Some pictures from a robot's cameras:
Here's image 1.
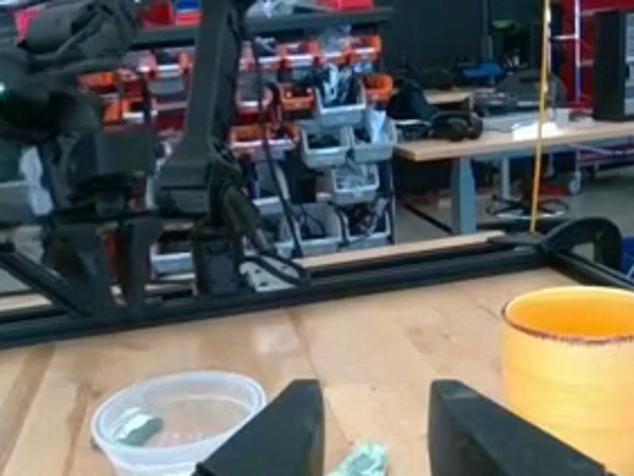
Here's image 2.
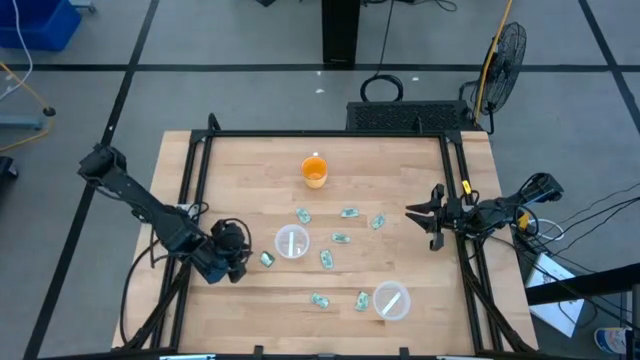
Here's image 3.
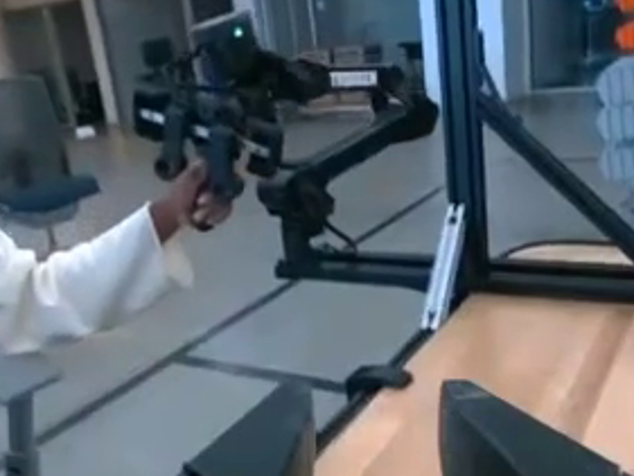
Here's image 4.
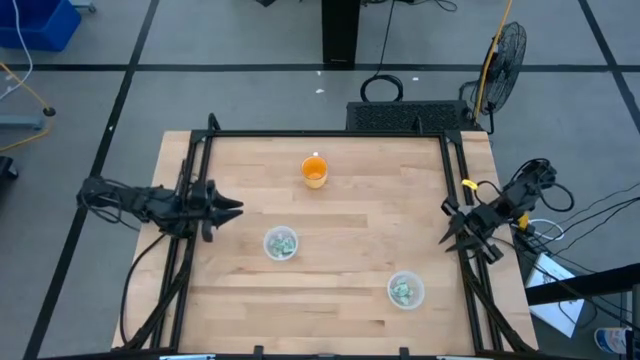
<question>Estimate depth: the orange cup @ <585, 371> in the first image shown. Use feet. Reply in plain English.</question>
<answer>Maybe 1.2 feet.</answer>
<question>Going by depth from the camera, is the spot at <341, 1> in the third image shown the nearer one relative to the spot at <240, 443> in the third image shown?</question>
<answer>No.</answer>
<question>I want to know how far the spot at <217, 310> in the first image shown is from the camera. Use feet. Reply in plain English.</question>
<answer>I'd estimate 2.5 feet.</answer>
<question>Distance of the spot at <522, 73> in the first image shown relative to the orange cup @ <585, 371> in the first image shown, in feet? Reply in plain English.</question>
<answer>Looks like 11.6 feet.</answer>
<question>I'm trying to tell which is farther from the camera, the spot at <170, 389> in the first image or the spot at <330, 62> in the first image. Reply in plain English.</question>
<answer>The spot at <330, 62> in the first image is the farther one.</answer>
